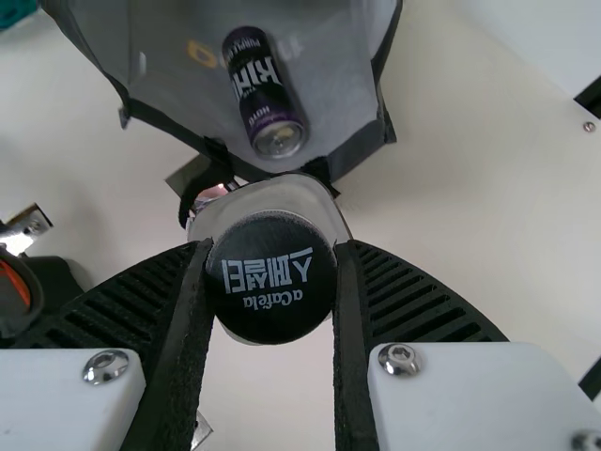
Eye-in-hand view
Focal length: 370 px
point 98,176 z-depth (centimeters):
42.1
deeper of point 545,41 and point 269,310:
point 545,41
point 44,237 depth beyond point 398,289 (centimeters):
30.7
